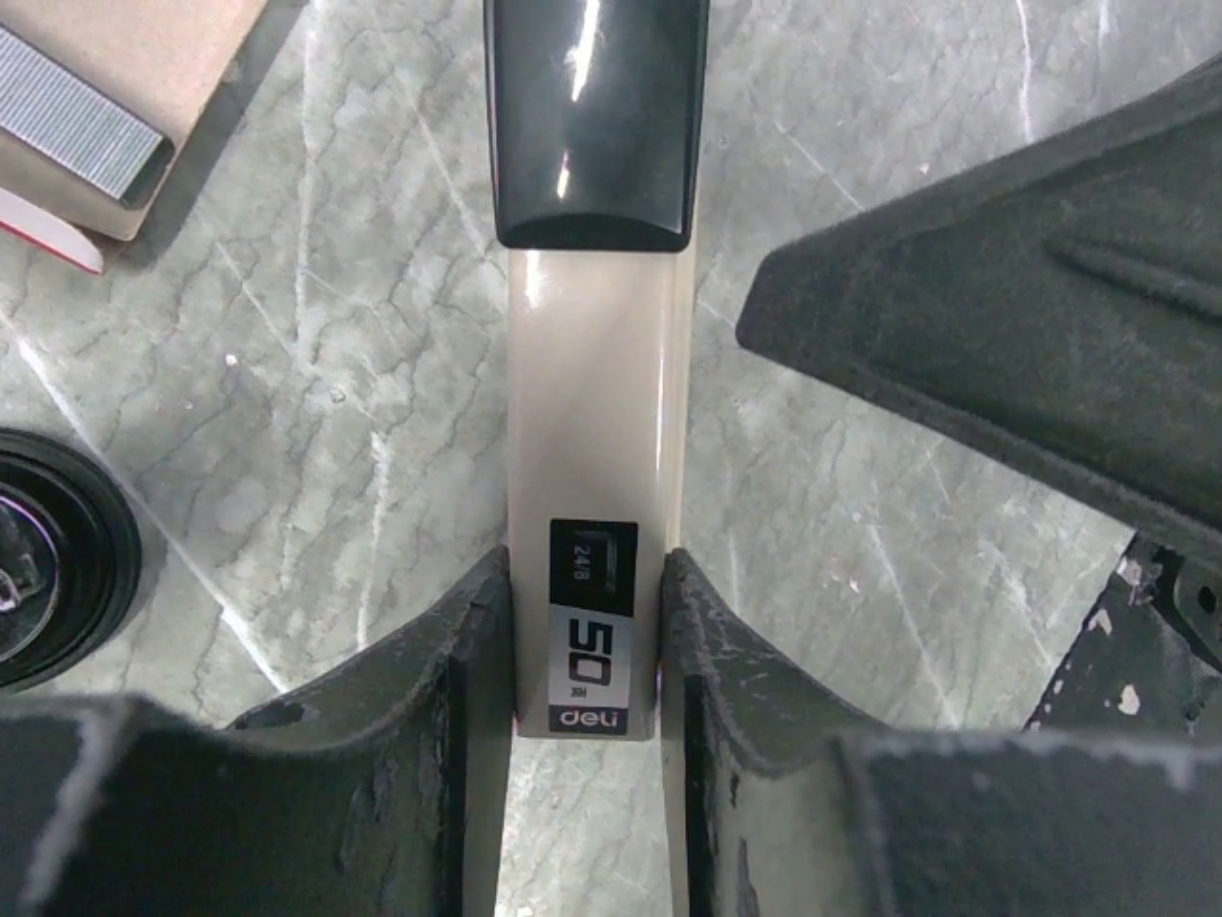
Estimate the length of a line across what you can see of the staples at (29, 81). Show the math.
Physical size ≈ 1.2 cm
Edge pixels: (1, 126), (45, 57)
Size in the image = √((45 − 1)² + (126 − 57)²) = 82 px
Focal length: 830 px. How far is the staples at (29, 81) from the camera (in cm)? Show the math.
Distance from the camera = focal length × physical size ÷ size in the image = 830 × 1.2 ÷ 82 = 12.1 cm
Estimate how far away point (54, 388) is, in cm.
13.1
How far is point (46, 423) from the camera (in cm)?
13.2
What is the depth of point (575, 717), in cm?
13.2
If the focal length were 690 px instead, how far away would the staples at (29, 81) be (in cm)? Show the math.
Distance from the camera = focal length × physical size ÷ size in the image = 690 × 1.2 ÷ 82 = 10.1 cm
